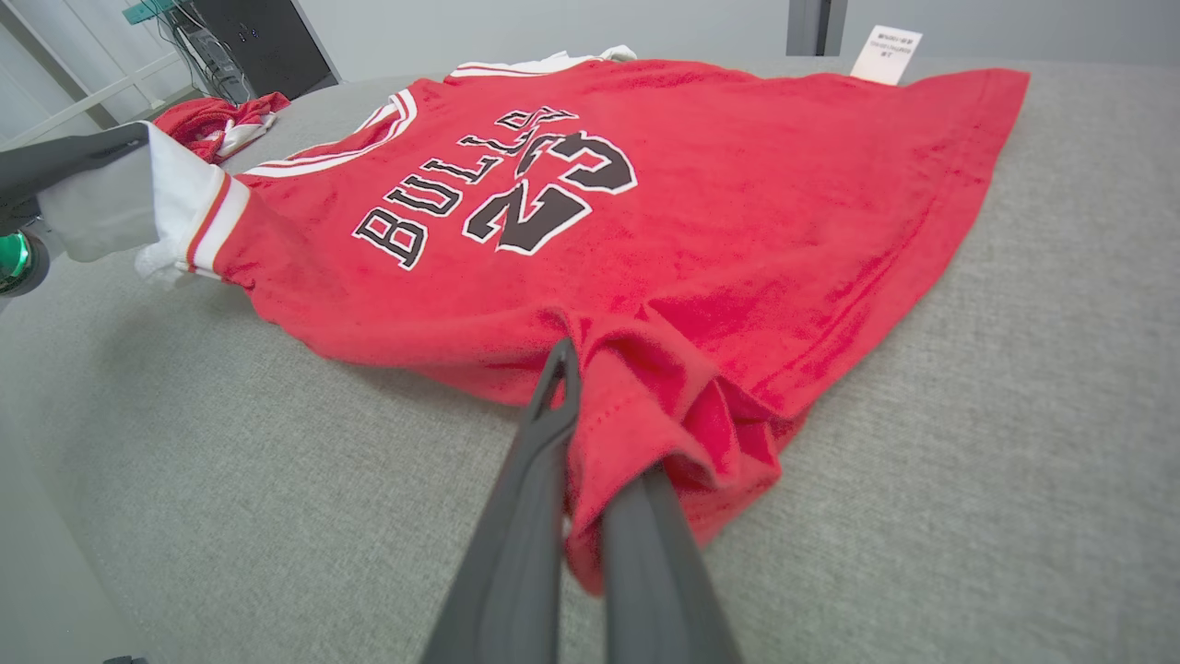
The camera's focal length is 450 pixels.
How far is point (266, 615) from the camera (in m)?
0.152
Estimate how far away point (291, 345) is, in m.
0.222
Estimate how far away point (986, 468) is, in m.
0.119
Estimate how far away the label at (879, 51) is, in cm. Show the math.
True size ≈ 2.5 cm
Opposite edges: (865, 44), (906, 65)
Size in pixels = sqrt((906 - 865)^2 + (65 - 44)^2) = 46 px
Depth = focal length * true size / size in pixels = 450 * 2.5 / 46 = 24.5 cm
